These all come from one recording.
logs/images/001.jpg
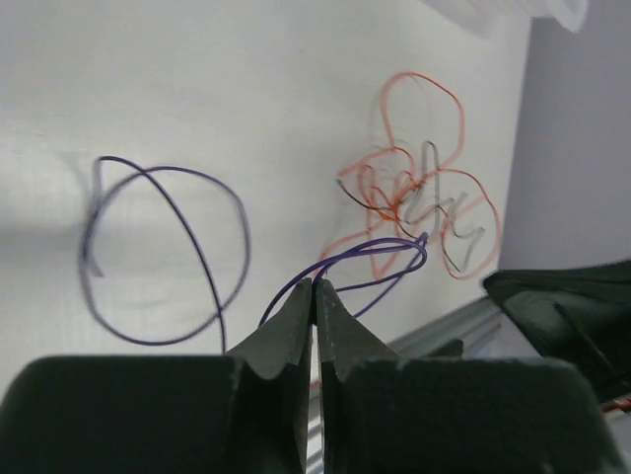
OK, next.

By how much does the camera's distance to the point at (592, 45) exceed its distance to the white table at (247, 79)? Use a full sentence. Relative to the white table at (247, 79), the point at (592, 45) is further back by 369 millimeters.
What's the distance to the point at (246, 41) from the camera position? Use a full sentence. Relative to the camera, the point at (246, 41) sits at a depth of 240 millimeters.
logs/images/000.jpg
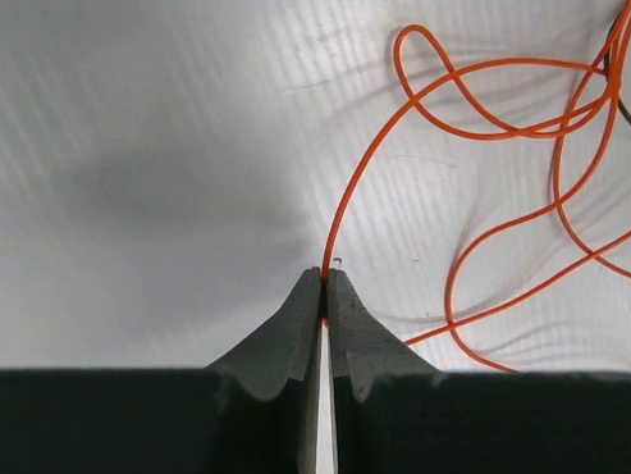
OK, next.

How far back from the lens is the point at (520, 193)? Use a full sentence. The point at (520, 193) is at a depth of 173 millimeters.
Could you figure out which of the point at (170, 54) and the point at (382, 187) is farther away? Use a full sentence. Of the point at (170, 54) and the point at (382, 187), the camera is farther from the point at (382, 187).
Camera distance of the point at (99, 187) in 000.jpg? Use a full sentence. The estimated depth of the point at (99, 187) in 000.jpg from the camera is 146 millimeters.
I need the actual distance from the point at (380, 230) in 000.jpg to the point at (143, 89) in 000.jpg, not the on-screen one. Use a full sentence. distance from the point at (380, 230) in 000.jpg to the point at (143, 89) in 000.jpg is roughly 85 millimeters
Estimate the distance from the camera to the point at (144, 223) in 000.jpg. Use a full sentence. From where the picture was taken, the point at (144, 223) in 000.jpg is about 152 millimeters away.
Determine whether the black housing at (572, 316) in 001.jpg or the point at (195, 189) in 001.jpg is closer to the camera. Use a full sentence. Comparing the black housing at (572, 316) in 001.jpg with the point at (195, 189) in 001.jpg, the nearer to the camera is the black housing at (572, 316) in 001.jpg.
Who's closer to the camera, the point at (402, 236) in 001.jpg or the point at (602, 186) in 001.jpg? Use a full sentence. Checking the point at (402, 236) in 001.jpg against the point at (602, 186) in 001.jpg, the one with less depth is the point at (402, 236) in 001.jpg.
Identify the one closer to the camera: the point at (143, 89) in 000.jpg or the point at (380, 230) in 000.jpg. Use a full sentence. Comparing the point at (143, 89) in 000.jpg with the point at (380, 230) in 000.jpg, the nearer to the camera is the point at (143, 89) in 000.jpg.
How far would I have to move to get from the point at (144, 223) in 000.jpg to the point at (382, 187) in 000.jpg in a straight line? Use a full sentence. Going straight from the point at (144, 223) in 000.jpg to the point at (382, 187) in 000.jpg covers 75 millimeters.
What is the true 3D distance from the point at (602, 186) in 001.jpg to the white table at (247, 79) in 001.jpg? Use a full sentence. The 3D distance between the point at (602, 186) in 001.jpg and the white table at (247, 79) in 001.jpg comes to 632 millimeters.
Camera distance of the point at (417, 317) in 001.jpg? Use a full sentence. The z-distance from the camera to the point at (417, 317) in 001.jpg is 475 millimeters.
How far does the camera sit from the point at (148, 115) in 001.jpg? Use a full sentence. In camera coordinates, the point at (148, 115) in 001.jpg has a depth of 203 millimeters.
